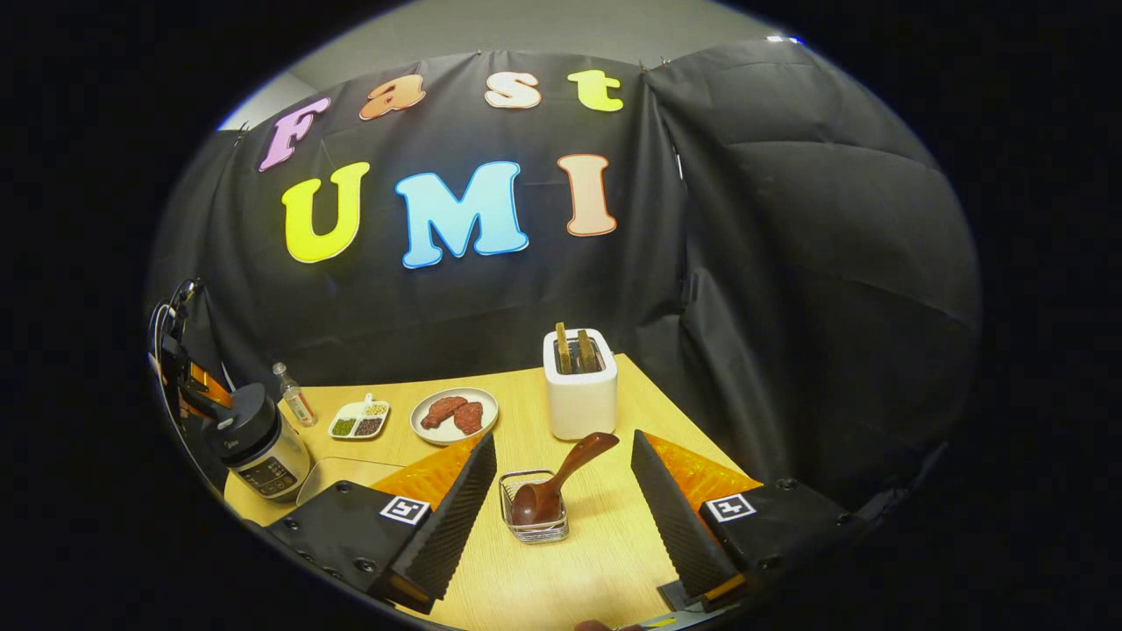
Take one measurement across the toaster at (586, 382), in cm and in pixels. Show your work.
Real size: about 11.3 cm
Opposite edges: (547, 387), (617, 379)
Apparent size = sqrt((617 - 547)^2 + (387 - 379)^2) = 70 px
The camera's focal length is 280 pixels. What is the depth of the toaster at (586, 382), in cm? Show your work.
Distance from the camera = focal length * real size / apparent size = 280 * 11.3 / 70 = 45.2 cm
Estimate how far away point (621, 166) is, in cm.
80.0
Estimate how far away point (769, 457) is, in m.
0.597
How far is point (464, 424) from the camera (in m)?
0.515
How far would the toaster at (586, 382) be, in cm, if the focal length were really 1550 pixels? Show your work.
Distance from the camera = focal length * real size / apparent size = 1550 * 11.3 / 70 = 250.2 cm
